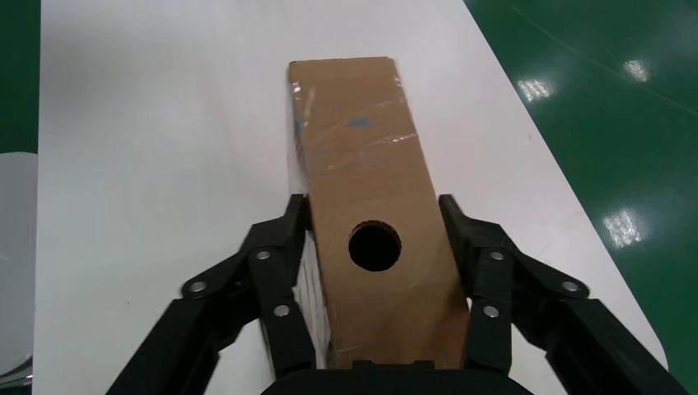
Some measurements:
the camera and the point at <224, 371> less than 20 inches apart? (yes/no) -> Yes.
Report the depth value at the point at <186, 88>. Roughly is fine. -> ~15 inches.
Between the point at <124, 37> and the point at <199, 181>, which is further from where the shot was taken? -> The point at <124, 37>.
How far is the point at <333, 162> from me, looking through this camera? Roughly is fine. -> ~6 inches.
Of the point at <116, 199> and the point at <323, 267>, is the latter farther from the camera? (yes/no) -> No.
